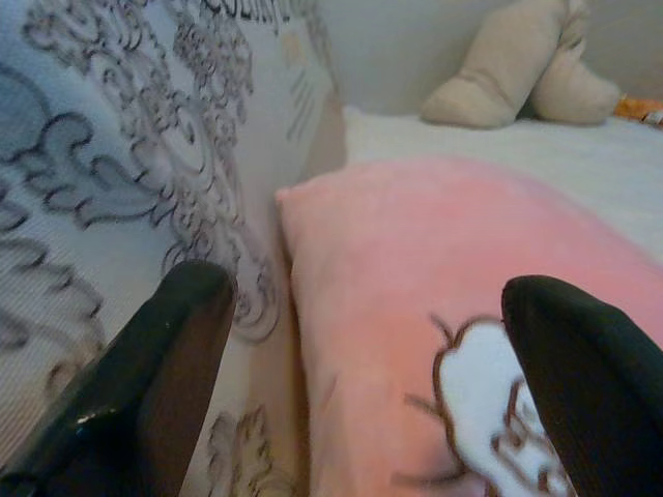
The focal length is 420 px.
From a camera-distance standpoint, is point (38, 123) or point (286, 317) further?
point (286, 317)

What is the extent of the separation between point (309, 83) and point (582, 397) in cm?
66.1

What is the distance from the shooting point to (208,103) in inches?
10.50

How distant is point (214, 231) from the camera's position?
231 millimetres

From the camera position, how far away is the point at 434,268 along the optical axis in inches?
8.27

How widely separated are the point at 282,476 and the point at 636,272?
21.1 centimetres

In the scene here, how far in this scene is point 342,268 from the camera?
23.4 cm

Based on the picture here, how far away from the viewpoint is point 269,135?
0.409 meters

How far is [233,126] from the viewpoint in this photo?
31.0cm

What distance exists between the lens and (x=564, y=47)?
1.048 meters

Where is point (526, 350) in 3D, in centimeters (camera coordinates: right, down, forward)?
(4.3, 2.2, 9.4)

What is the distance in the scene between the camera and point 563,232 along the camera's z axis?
239 millimetres

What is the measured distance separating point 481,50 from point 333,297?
1.081m

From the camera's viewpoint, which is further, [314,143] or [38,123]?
[314,143]

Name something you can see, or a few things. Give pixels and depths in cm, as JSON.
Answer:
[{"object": "pillow", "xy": [435, 311], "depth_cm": 18.8}]

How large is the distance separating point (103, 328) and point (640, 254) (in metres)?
0.278

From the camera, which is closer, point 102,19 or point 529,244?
point 102,19

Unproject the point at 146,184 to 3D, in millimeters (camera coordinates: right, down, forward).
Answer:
(-75, -26, 170)
